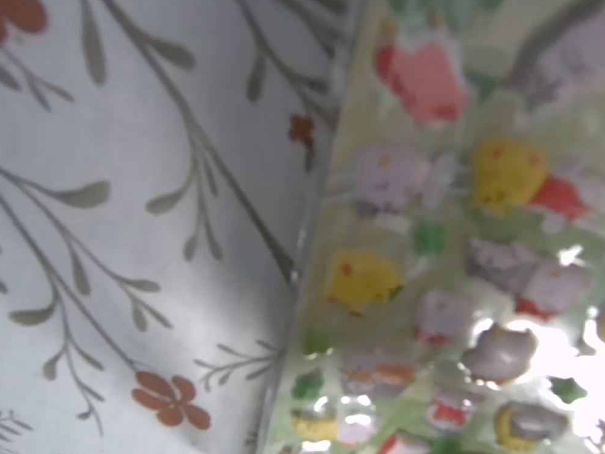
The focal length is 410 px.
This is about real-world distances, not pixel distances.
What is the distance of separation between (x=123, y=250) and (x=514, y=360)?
0.069 meters

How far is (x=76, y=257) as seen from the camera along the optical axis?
0.076m

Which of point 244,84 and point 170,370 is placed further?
point 170,370

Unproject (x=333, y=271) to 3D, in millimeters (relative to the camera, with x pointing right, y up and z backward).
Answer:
(5, -7, -64)

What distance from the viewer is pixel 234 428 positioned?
0.298ft

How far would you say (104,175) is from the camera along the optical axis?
0.067m

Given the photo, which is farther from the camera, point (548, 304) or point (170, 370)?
point (170, 370)

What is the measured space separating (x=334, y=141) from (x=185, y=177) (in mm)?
24

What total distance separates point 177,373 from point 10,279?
36 millimetres

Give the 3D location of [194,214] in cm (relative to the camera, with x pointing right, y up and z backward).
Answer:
(-1.7, 0.1, -6.6)

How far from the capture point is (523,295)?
60 millimetres

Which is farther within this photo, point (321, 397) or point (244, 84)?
point (321, 397)

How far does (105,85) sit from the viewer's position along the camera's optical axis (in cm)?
6.0

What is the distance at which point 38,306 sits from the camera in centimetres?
8.3

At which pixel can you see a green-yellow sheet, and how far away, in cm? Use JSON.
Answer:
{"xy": [554, 223], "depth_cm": 5.5}

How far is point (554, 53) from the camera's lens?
0.149 ft

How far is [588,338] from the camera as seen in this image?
6.1 cm
